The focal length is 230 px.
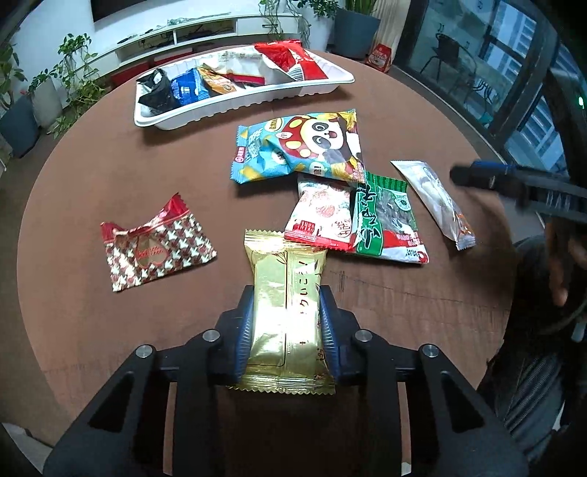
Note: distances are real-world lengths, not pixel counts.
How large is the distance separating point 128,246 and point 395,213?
0.217 m

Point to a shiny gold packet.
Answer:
(284, 311)

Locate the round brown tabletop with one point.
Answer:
(91, 175)

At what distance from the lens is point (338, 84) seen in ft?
0.847

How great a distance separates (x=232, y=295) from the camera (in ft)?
0.483

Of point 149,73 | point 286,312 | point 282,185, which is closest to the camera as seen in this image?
point 286,312

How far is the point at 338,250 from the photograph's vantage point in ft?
0.554

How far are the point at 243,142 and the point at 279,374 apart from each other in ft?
0.571

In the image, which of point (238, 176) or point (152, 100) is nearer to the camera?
point (238, 176)

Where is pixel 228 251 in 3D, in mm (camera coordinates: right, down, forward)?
(-42, 11, 163)

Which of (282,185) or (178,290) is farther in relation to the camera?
(282,185)

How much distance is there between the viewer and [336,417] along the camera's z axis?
11.0 centimetres

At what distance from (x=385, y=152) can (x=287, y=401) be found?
26.1cm

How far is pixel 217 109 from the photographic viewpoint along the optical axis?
0.227 m

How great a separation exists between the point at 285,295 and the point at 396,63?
9.545 feet

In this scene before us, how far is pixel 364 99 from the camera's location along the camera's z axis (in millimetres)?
300

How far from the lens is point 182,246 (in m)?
0.151

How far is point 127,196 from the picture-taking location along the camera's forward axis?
0.180 meters

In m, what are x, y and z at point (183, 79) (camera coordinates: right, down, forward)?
(-0.137, -0.208, 0.229)
